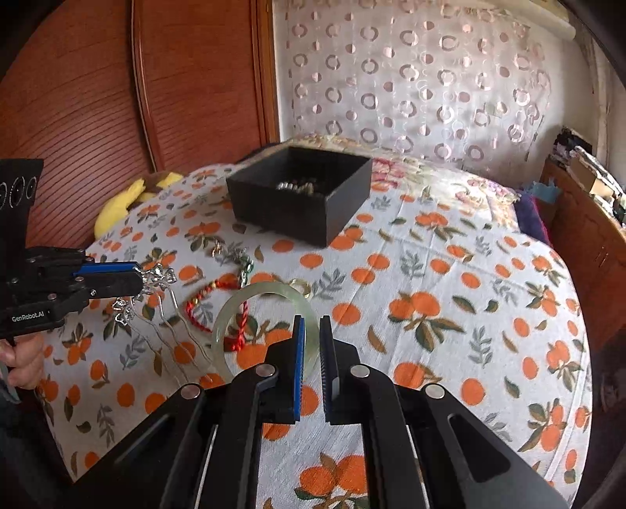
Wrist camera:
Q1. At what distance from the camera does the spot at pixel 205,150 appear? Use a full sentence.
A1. Looking through the camera, the spot at pixel 205,150 is about 37.3 inches away.

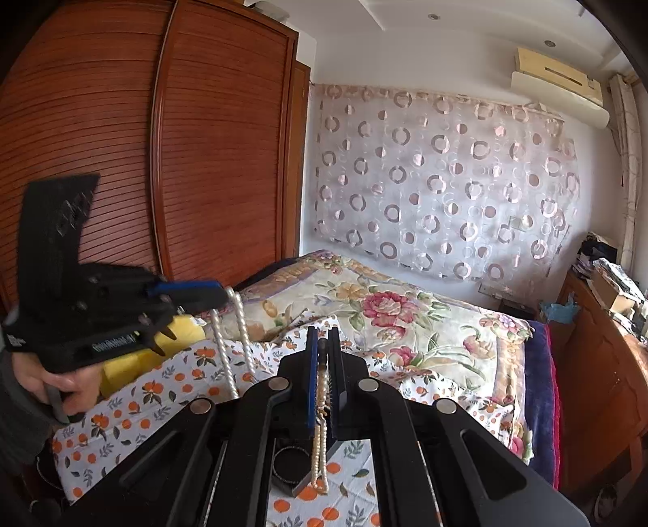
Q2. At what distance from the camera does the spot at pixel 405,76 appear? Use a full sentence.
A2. Looking through the camera, the spot at pixel 405,76 is about 58.1 inches away.

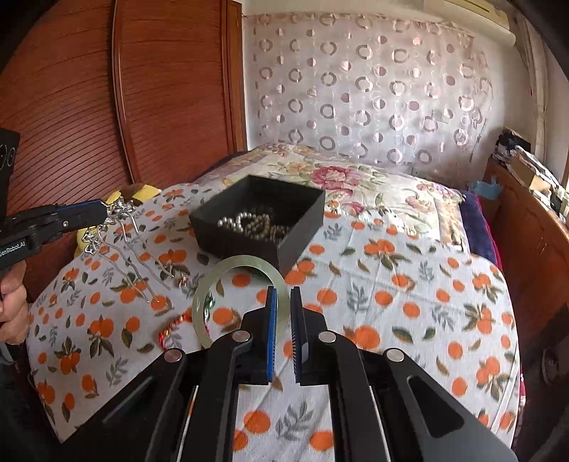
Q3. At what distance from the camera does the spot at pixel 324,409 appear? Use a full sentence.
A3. Looking through the camera, the spot at pixel 324,409 is about 5.2 inches away.

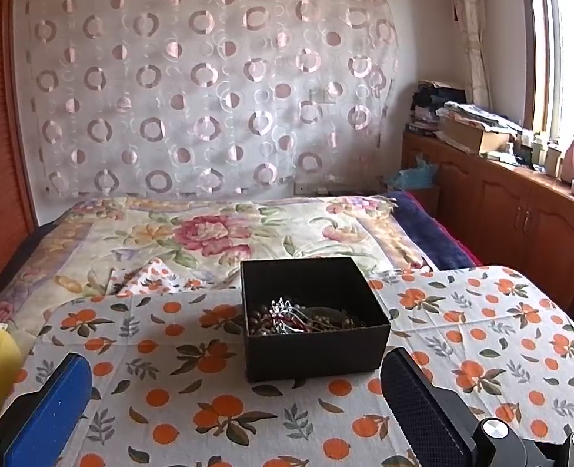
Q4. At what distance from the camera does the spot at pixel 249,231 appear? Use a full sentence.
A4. Looking through the camera, the spot at pixel 249,231 is about 49.3 inches away.

